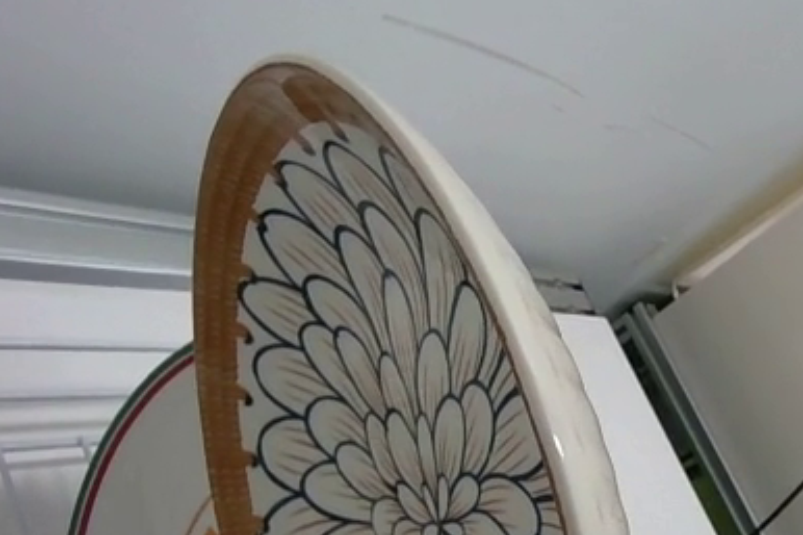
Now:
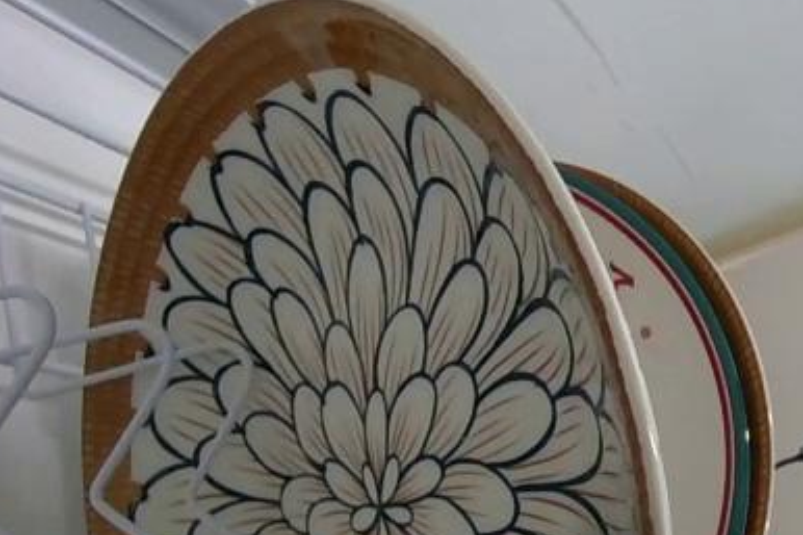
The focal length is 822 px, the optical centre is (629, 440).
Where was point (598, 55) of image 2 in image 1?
[546, 80]
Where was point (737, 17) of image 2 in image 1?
out of view
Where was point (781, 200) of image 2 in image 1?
out of view
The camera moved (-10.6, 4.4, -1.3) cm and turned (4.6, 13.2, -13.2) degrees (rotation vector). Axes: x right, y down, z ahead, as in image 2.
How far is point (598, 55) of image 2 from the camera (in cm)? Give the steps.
Match in image 1: (546, 80)
Lens distortion: small
Corrected for the turn = (546, 80) rotated by (-4.6, -13.2, 13.2) degrees = (434, 112)
Disparity in x = 434 - 598 = -164 px
Pixels from centre = 434 - 629 = -195 px
Depth = (focal length · move right - pixels from centre · move ahead) / disparity = (822 · (-10.6) - (-195) · (-1.3)) / (-164) = (-8713.2 - 253.5) / (-164) = -8966.7 / (-164) = 54.7 cm
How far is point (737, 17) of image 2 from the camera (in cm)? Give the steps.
Match in image 1: out of view, so can't triangulate
Depth by eye ≈ 55.6 cm
